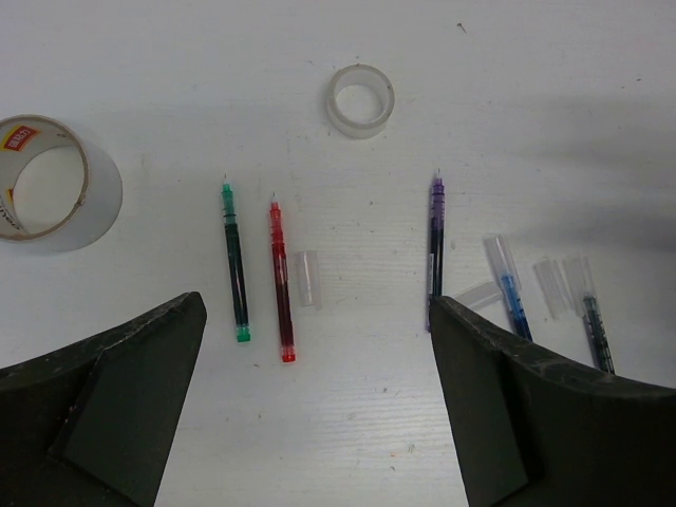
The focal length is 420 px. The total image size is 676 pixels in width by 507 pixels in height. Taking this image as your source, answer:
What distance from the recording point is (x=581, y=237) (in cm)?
31.8

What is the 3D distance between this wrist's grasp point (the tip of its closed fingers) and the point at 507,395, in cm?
7.8

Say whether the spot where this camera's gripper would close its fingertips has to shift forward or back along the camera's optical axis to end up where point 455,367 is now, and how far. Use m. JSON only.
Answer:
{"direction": "back", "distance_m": 0.029}

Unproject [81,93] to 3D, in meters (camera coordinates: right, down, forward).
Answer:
(-0.190, -0.125, 0.314)

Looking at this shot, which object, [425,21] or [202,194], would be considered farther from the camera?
[425,21]

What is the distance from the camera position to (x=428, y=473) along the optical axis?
0.295 meters

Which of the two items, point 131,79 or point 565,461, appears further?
point 131,79

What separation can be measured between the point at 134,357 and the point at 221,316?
0.667 feet

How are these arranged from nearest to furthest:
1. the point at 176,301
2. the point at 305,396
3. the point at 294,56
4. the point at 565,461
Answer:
the point at 565,461, the point at 176,301, the point at 305,396, the point at 294,56

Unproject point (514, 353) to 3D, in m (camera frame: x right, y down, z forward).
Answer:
(0.040, 0.021, 0.090)

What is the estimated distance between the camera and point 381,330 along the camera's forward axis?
30.4 cm

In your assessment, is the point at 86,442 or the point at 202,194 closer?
the point at 86,442

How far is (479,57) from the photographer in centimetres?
33.0

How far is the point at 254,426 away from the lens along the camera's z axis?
0.294 metres

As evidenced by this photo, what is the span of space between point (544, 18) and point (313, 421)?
14.46 inches

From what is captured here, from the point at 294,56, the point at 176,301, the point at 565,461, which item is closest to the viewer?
the point at 565,461

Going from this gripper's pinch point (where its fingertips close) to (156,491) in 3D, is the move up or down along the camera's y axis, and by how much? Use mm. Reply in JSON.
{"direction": "down", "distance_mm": 49}

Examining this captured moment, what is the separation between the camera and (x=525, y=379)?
78mm

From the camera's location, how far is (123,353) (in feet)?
0.313

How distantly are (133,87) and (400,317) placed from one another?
0.268 meters

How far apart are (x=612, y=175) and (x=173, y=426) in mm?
355

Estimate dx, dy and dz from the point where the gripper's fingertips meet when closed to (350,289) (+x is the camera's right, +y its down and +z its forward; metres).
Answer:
(0.020, 0.007, 0.157)

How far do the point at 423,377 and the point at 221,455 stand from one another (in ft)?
0.506

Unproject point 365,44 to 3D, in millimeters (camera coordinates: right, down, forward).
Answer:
(28, -169, 327)

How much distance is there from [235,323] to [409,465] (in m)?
0.161

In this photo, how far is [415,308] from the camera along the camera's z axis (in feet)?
1.007

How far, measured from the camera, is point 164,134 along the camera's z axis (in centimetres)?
31.3
